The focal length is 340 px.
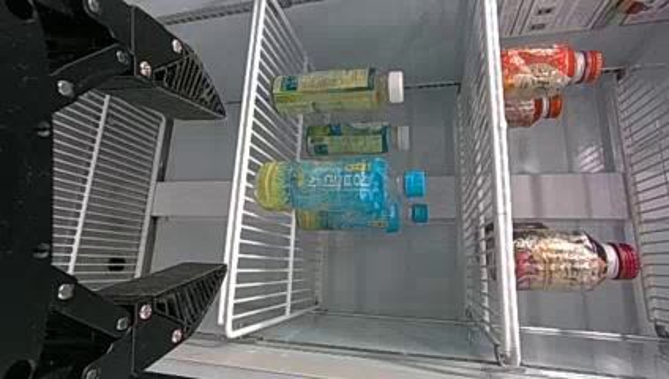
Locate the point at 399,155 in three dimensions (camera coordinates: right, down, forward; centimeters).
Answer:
(12.7, -6.9, 72.7)

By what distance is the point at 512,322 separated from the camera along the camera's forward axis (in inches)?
11.69

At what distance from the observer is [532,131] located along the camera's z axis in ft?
2.229

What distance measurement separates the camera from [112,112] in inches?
29.42

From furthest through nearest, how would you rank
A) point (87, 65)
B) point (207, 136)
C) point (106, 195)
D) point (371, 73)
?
1. point (207, 136)
2. point (106, 195)
3. point (371, 73)
4. point (87, 65)

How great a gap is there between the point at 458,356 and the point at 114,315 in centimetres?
34.5

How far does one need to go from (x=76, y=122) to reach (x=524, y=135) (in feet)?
2.929

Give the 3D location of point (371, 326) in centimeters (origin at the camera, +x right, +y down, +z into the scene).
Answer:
(5.0, 22.0, 54.5)

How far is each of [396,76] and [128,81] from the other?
365mm

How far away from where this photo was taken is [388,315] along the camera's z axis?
0.661 meters

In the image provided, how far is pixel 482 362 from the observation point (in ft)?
1.098

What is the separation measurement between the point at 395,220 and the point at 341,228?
8.5 centimetres

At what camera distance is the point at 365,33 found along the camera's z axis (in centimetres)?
56.6

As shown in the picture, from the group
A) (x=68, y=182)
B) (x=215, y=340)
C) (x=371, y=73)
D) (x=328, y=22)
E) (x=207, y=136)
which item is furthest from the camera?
(x=207, y=136)

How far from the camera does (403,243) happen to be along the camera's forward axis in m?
0.689

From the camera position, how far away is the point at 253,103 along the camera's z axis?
418mm

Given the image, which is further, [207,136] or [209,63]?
[207,136]

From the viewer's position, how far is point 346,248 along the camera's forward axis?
2.334ft

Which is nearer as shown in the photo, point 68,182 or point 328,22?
point 328,22

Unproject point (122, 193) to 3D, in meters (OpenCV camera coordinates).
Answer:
(-0.493, 0.013, 0.771)

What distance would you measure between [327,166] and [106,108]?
59.1cm

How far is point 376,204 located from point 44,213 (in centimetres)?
33.6

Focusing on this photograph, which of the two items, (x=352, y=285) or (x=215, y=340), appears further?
(x=352, y=285)
